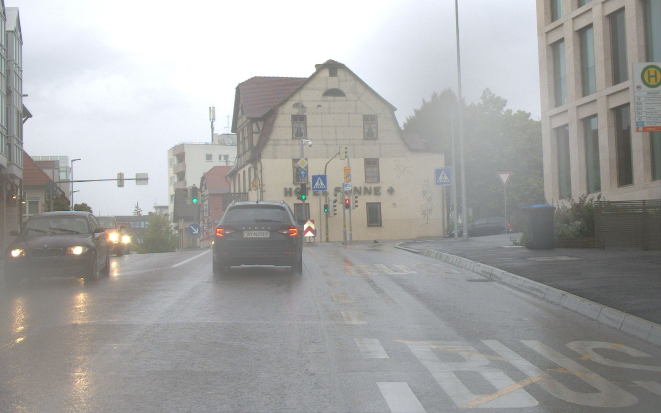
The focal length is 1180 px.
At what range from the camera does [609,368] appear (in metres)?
10.5

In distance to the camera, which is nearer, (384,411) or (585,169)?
(384,411)

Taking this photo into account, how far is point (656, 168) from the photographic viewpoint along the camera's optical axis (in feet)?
145

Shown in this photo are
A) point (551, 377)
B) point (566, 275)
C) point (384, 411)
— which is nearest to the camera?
point (384, 411)

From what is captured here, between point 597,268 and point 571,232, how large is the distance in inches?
424

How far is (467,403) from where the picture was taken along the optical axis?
28.4 feet

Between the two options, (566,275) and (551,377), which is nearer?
(551,377)

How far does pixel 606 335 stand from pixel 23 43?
36.0 meters

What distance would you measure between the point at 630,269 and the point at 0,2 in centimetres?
2767

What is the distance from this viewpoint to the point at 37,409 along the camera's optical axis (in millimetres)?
8299

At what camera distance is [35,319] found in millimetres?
14813

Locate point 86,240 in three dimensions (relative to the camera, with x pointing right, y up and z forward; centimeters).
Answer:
(-473, -74, 2312)

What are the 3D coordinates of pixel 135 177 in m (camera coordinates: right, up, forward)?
(-12.86, 1.66, 78.58)

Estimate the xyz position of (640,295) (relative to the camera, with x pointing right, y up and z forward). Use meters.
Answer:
(4.15, -1.24, 15.70)

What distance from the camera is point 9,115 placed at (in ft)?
135

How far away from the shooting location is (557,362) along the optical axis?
10.7 meters

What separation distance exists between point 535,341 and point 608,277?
22.5 ft

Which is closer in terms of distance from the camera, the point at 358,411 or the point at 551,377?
the point at 358,411

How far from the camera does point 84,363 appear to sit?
416 inches

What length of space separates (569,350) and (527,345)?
16.8 inches

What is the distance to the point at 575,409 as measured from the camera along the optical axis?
27.8ft

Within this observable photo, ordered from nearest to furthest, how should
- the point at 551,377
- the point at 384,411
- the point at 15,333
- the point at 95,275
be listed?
the point at 384,411 < the point at 551,377 < the point at 15,333 < the point at 95,275

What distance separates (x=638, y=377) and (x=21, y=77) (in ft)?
125
